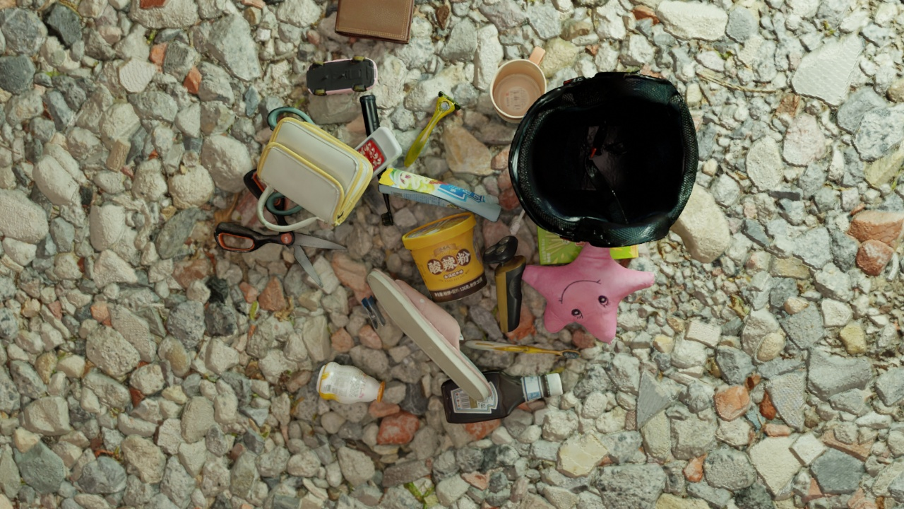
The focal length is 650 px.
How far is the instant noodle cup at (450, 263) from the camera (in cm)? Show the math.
Endpoints: (435, 220), (464, 297)
Actual size: about 13.0 cm
Size in the image = sqrt((464 - 435)^2 + (297 - 220)^2) = 82 px
Distance from the camera = focal length * actual size / size in the image = 650 * 13.0 / 82 = 103.0 cm
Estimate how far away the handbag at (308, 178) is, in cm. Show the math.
Endpoints: (267, 143), (361, 197)
Actual size: about 16.9 cm
Size in the image = sqrt((361 - 267)^2 + (197 - 143)^2) = 108 px
Distance from the camera = focal length * actual size / size in the image = 650 * 16.9 / 108 = 101.7 cm
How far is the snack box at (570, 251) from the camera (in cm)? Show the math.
Endpoints: (537, 238), (637, 257)
Actual size: about 16.4 cm
Size in the image = sqrt((637 - 537)^2 + (257 - 238)^2) = 102 px
Distance from the camera = focal length * actual size / size in the image = 650 * 16.4 / 102 = 104.5 cm
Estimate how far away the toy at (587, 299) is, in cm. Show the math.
Endpoints: (521, 278), (654, 278)
Actual size: about 20.8 cm
Size in the image = 654 - 521 = 133 px
Distance from the camera = focal length * actual size / size in the image = 650 * 20.8 / 133 = 101.7 cm
